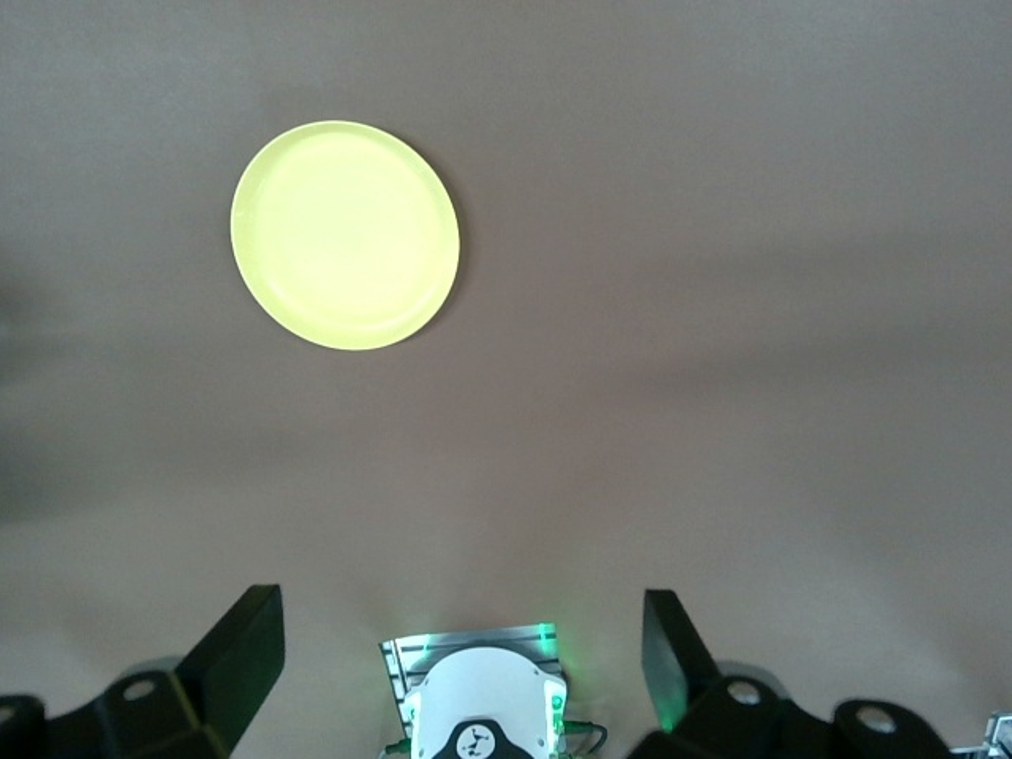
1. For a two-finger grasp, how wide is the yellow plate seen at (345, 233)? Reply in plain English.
It measures about 18.4 centimetres.
